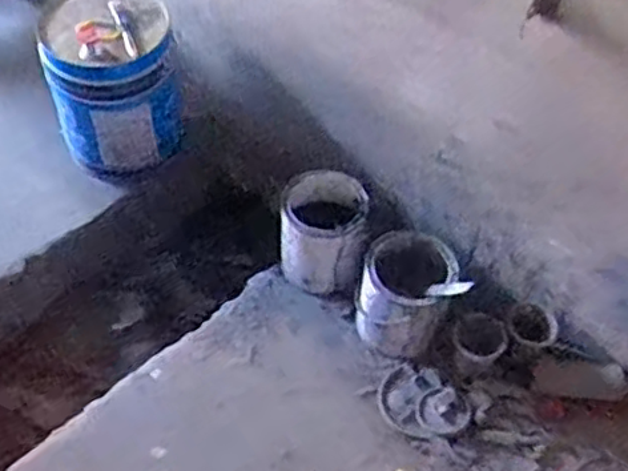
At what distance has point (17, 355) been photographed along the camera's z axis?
184.3 cm

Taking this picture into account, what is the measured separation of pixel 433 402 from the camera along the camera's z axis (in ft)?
5.177

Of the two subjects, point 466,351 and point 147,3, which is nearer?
point 466,351

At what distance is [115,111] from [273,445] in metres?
0.797

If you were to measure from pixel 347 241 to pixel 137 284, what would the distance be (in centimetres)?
64.9

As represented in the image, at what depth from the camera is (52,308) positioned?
187.2cm

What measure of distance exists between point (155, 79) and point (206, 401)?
693 mm

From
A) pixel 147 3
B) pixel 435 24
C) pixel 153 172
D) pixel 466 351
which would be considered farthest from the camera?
pixel 153 172

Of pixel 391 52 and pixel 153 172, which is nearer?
pixel 391 52

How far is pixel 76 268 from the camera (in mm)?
1876

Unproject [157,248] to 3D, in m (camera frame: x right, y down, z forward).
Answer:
(-0.386, 0.031, 1.970)

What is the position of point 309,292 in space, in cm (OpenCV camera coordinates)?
(-1.0, 12.3, 173.8)

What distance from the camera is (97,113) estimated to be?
5.739 ft

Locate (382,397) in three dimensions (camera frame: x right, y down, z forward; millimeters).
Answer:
(137, 322, 1584)

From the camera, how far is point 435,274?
1.516 m

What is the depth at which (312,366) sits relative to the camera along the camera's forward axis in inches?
62.87

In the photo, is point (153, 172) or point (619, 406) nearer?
point (619, 406)

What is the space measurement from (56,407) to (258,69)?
927mm

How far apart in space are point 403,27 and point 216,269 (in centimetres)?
84.4

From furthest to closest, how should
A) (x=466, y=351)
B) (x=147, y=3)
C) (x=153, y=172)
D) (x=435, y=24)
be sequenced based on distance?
(x=153, y=172)
(x=147, y=3)
(x=466, y=351)
(x=435, y=24)

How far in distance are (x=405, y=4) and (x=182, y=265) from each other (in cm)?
91.2

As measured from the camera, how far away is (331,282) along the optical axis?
64.19 inches

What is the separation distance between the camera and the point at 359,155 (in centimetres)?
184.5
